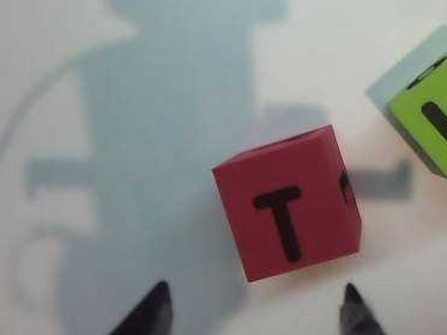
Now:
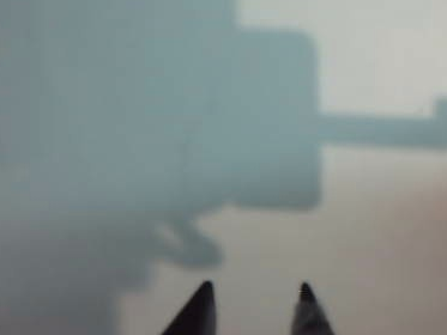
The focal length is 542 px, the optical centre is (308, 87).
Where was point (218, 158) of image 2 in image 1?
[68, 221]
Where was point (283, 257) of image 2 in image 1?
[125, 280]
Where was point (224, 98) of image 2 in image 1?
[62, 179]
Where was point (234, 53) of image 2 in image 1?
[61, 148]
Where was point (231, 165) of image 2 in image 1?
[77, 223]
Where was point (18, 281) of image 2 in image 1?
out of view
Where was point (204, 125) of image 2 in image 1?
[54, 200]
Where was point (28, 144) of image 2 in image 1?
out of view
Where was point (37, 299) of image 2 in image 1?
out of view
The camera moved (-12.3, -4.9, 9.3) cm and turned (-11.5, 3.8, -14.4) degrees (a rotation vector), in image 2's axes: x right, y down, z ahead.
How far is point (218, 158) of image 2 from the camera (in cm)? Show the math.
Match in image 1: (68, 221)
Lens distortion: small
With the camera's turn undone = (68, 221) rotated by (11.5, -3.8, 14.4) degrees = (16, 45)
Parallax in x = 16 - 218 = -202 px
Pixels from centre = 16 - 308 = -292 px
Depth = (focal length * move right - pixels from centre * move ahead) / parallax = (542 * (-12.3) - (-292) * 9.3) / (-202) = (-6666.6 - (-2715.6)) / (-202) = -3951 / (-202) = 19.6 cm
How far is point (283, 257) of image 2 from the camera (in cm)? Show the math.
Match in image 1: (125, 280)
Lens distortion: small
With the camera's turn undone = (125, 280) rotated by (11.5, -3.8, 14.4) degrees = (64, 114)
Parallax in x = 64 - 283 = -219 px
Pixels from centre = 64 - 308 = -244 px
Depth = (focal length * move right - pixels from centre * move ahead) / parallax = (542 * (-12.3) - (-244) * 9.3) / (-219) = (-6666.6 - (-2269.2)) / (-219) = -4397.4 / (-219) = 20.1 cm
